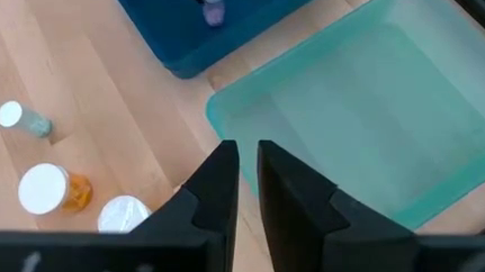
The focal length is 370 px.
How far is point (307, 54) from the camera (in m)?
0.375
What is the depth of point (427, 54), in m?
0.395
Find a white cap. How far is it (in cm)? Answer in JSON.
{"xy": [44, 180], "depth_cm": 31.9}
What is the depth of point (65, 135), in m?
0.402
